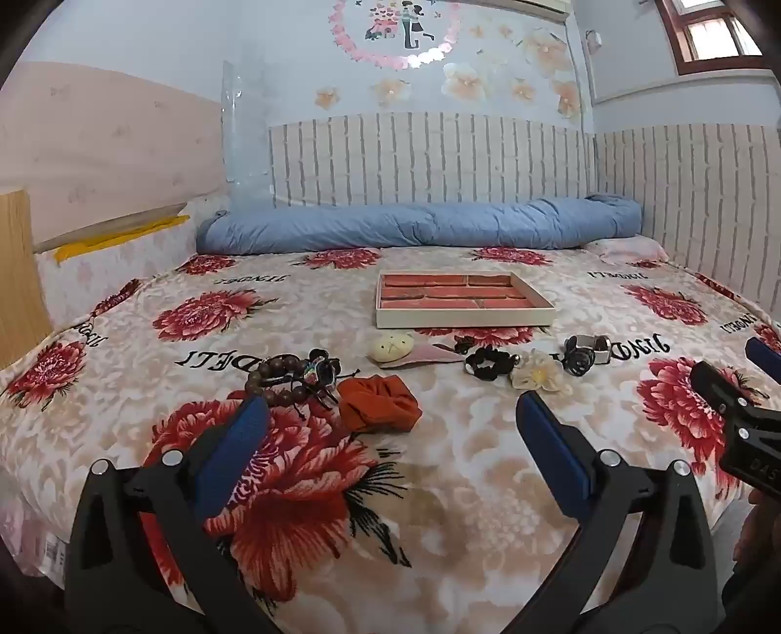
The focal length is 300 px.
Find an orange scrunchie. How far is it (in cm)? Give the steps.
Position in the image: (378, 401)
Edge pixels: (339, 403), (417, 403)
Size in pixels = 417 - 339 = 78 px
Physical size ≈ 7.2 cm
Depth = focal length * physical size / size in pixels = 300 * 7.2 / 78 = 27.7 cm
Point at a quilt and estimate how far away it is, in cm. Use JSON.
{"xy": [438, 527], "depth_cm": 18.1}
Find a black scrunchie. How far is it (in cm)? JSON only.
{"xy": [503, 362], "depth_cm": 37.6}
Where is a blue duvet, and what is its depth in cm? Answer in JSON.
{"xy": [546, 223], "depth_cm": 106.4}
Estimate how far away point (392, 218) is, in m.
1.107
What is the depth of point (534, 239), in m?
1.070
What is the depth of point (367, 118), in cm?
129.6
